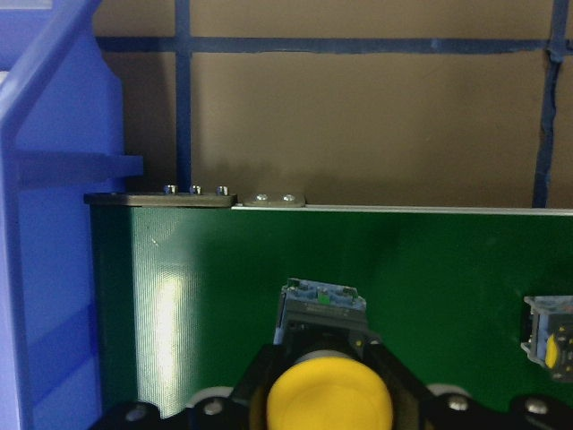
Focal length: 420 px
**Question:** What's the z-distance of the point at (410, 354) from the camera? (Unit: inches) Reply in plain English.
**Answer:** In camera coordinates, the point at (410, 354) has a depth of 9.5 in.

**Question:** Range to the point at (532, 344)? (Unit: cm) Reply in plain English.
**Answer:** The estimated depth of the point at (532, 344) from the camera is 23.0 cm.

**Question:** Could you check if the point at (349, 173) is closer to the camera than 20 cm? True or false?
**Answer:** False.

